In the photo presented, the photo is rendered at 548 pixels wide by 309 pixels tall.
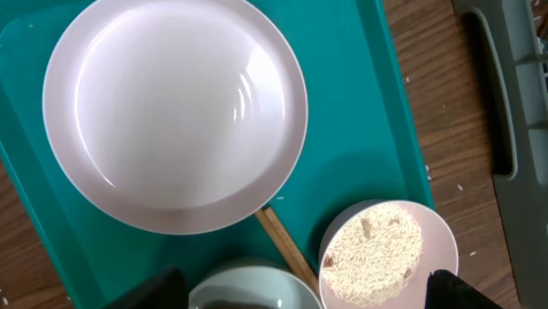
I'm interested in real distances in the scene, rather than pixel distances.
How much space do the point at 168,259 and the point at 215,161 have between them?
0.301 feet

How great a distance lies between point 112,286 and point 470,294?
0.309 m

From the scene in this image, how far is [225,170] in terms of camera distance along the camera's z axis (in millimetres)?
307

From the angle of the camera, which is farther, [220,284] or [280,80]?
[220,284]

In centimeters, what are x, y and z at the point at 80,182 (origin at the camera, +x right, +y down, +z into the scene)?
(-13.9, 2.0, 28.2)

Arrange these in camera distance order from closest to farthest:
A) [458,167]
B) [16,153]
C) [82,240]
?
[16,153], [82,240], [458,167]

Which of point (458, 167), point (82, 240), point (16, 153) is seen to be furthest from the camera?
point (458, 167)

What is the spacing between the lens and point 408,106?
30.6 cm

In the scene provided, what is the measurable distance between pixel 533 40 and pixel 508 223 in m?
0.175

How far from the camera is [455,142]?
0.331 meters

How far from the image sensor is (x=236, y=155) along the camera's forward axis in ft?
1.004

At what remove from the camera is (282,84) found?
29.5cm

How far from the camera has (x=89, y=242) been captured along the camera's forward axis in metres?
0.310

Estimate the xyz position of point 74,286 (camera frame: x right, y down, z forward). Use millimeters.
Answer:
(-153, 102, 302)

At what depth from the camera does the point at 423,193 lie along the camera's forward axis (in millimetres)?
320

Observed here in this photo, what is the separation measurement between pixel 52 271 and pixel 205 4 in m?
0.242

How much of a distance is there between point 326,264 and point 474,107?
196 millimetres

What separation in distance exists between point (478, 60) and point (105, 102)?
1.030ft

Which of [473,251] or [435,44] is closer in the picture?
[435,44]

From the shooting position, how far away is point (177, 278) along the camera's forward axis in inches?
3.65

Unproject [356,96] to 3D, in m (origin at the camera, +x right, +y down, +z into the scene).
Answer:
(0.070, -0.049, 0.313)

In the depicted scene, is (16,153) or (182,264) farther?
(182,264)

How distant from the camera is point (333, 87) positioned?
0.309m
